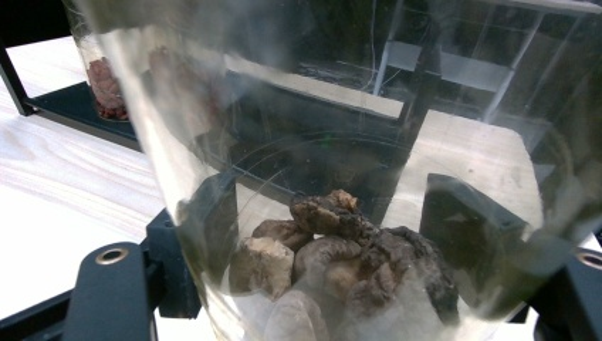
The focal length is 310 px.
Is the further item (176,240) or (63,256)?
(63,256)

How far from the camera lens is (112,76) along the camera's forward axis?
0.968 ft

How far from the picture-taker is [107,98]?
0.308 metres

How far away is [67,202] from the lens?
24.7cm

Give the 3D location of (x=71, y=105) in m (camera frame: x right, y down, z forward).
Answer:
(-0.253, -0.071, 0.338)

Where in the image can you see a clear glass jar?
(341, 213)

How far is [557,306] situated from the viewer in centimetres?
5.9

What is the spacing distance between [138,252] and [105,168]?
0.863ft

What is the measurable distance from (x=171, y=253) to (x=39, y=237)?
8.57 inches

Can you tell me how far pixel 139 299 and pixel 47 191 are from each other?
27.2 centimetres

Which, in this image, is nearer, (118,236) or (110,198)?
(118,236)

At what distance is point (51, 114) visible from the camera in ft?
1.071

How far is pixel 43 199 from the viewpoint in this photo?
0.810ft

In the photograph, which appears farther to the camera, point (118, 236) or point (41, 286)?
point (118, 236)

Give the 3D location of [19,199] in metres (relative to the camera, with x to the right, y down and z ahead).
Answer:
(-0.225, 0.024, 0.245)

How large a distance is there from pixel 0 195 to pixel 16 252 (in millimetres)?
72

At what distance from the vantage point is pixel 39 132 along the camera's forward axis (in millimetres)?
315

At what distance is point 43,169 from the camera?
10.79 inches
